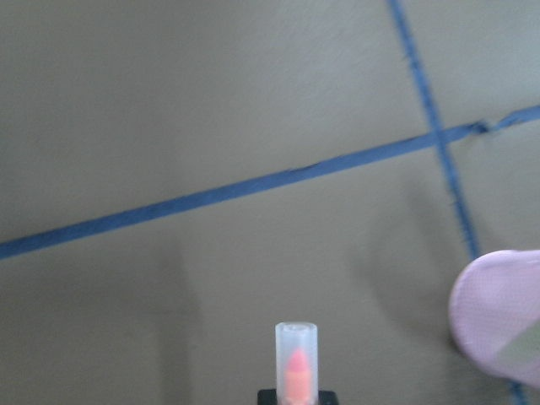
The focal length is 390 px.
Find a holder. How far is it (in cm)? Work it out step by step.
Position in the image: (499, 315)
Edge pixels: (494, 252), (494, 375)
Size in pixels = 375 - 252 = 123 px
Physical size ≈ 7.2 cm
Distance = focal length · physical size / size in pixels = 390 · 7.2 / 123 = 22.8 cm
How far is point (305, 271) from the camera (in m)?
0.234
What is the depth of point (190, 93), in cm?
24.5
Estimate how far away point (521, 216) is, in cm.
24.6
